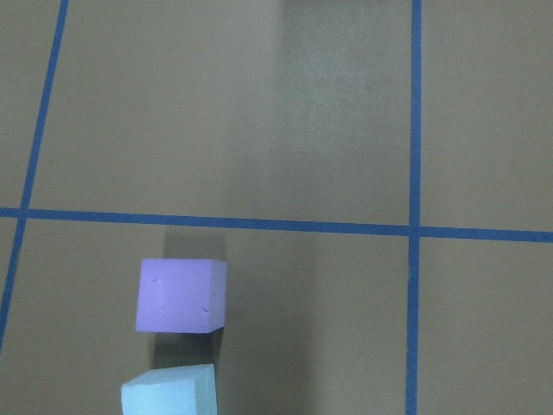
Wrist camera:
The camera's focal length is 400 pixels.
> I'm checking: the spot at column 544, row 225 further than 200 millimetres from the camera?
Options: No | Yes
Yes
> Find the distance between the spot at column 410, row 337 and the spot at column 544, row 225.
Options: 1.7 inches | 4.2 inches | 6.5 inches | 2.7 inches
6.5 inches
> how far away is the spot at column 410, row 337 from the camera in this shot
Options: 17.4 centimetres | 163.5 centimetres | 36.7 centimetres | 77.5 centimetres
36.7 centimetres
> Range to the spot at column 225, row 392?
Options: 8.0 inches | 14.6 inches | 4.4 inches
14.6 inches
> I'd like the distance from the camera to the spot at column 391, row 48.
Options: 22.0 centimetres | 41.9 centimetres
41.9 centimetres
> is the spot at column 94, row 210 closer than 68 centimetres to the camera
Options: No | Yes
Yes
